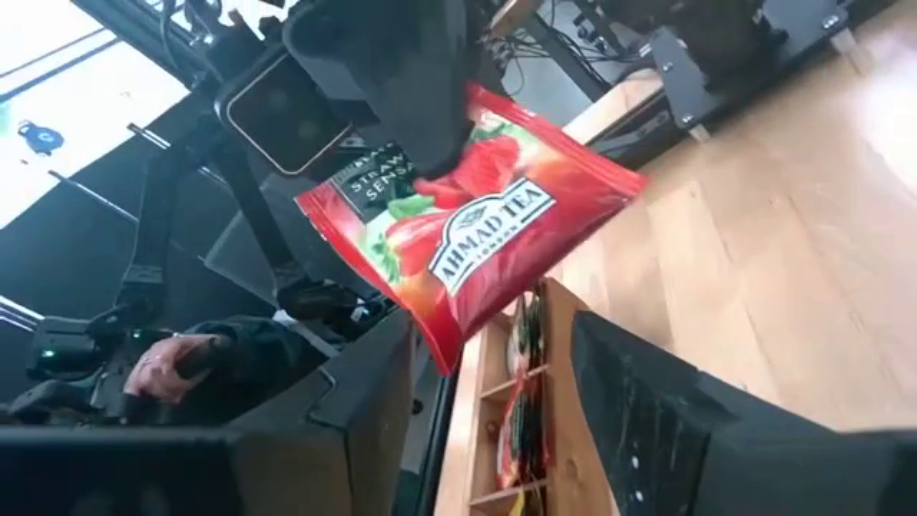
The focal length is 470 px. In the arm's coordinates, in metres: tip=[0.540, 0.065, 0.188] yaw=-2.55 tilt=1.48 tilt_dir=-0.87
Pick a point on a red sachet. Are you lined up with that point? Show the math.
Red sachet: pixel (480, 228)
Going straight down, the gripper lands at: (502, 336)
Error right in the picture ~ 0.013 m (as if seen from straight overhead; perspective puts the point's pixel left of the landing spot)
Error up in the picture ~ 0.017 m
Picture right, in the arm's axes = (cos(yaw), sin(yaw)) = (cos(-2.55), sin(-2.55)) = (-0.830, -0.558)
Picture up, in the arm's axes = (-sin(yaw), cos(yaw)) = (0.558, -0.830)
Move = error right * picture right + error up * picture up = 0.013 * (-0.830, -0.558) + 0.017 * (0.558, -0.830) = (-0.001, -0.021) m
Target = tip + move = (0.540, 0.065) + (-0.001, -0.021) = (0.539, 0.044) m
Distance to move = sqrt((-0.001)**2 + (-0.021)**2) = 0.021 m
Lined up (within 0.02 m)? 0.021 >= 0.02, so no
